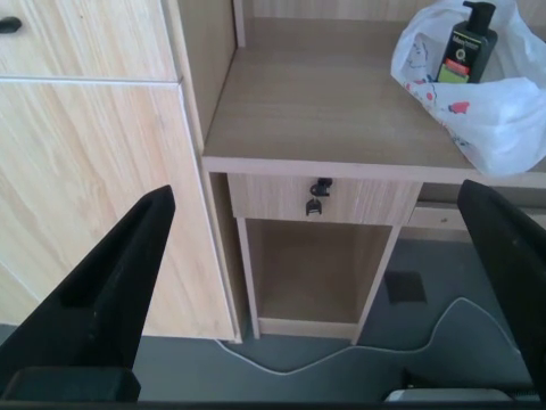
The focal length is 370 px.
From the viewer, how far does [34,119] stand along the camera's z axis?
19.02 inches

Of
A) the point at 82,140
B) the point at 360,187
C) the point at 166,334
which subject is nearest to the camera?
the point at 82,140

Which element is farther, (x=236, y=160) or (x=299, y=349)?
(x=299, y=349)

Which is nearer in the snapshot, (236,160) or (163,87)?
(163,87)

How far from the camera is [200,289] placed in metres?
0.78

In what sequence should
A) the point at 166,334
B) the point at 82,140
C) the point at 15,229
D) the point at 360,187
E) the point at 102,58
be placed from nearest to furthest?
the point at 102,58
the point at 82,140
the point at 360,187
the point at 15,229
the point at 166,334

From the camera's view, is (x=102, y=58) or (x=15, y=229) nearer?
(x=102, y=58)

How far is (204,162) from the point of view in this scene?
0.52 metres

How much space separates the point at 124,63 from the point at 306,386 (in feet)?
2.81

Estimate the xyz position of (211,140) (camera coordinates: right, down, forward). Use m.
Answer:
(-0.089, -0.091, 0.542)

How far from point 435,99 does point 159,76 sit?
356 millimetres

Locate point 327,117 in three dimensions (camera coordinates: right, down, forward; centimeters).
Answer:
(8.3, -13.2, 57.5)

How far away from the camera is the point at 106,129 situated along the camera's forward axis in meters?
0.49

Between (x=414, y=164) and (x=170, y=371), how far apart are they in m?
0.82

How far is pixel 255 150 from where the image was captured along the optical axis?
20.72 inches

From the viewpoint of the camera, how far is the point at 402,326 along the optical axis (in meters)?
1.04

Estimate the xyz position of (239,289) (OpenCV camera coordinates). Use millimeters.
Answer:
(-77, 199, 869)

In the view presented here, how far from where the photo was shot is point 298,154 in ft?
1.71

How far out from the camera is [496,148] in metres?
0.47

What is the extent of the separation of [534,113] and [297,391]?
2.647 feet

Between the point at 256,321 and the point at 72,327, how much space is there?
905mm

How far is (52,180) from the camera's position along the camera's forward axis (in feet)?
1.84

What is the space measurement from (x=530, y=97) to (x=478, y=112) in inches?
2.20
